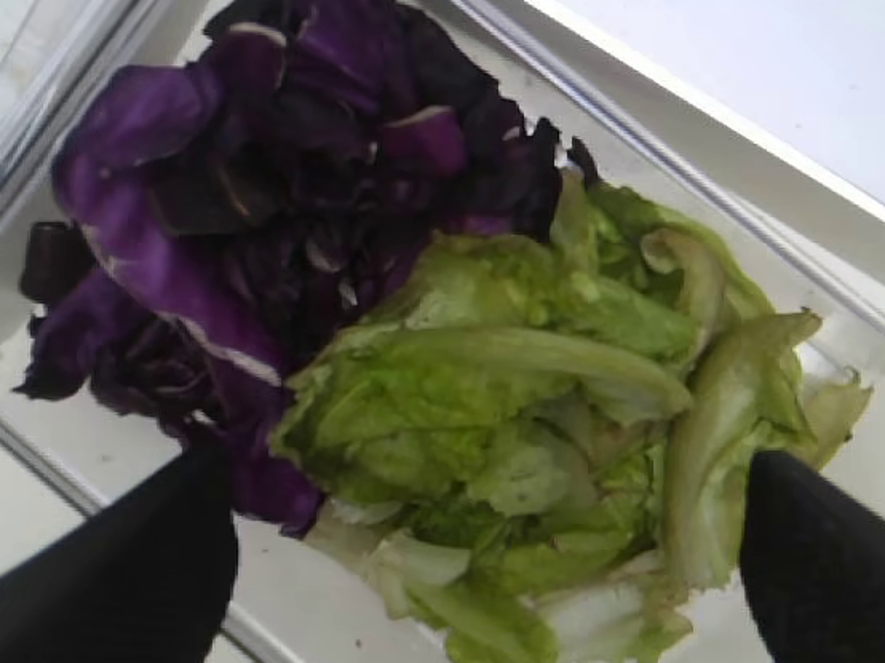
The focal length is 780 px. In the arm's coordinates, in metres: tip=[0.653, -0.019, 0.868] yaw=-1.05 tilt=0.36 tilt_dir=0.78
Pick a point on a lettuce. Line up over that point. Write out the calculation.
Lettuce: pixel (550, 432)
Where the gripper would land: (511, 432)
Error right in the image ≈ 0.009 m
Error up in the image ≈ -0.001 m
Image right, in the arm's axes = (cos(yaw), sin(yaw)) = (cos(-1.05), sin(-1.05)) = (0.498, -0.867)
Image up, in the arm's axes = (-sin(yaw), cos(yaw)) = (0.867, 0.498)
Move = error right · image right + error up · image up = 0.009 · (0.498, -0.867) + (-0.001) · (0.867, 0.498) = (0.004, -0.008) m
Target = tip + move = (0.653, -0.019) + (0.004, -0.008) = (0.657, -0.027) m
Distance to move = √(0.004² + (-0.008)²) = 0.009 m
Lined up already (within 0.02 m)? 0.009 < 0.02, so yes
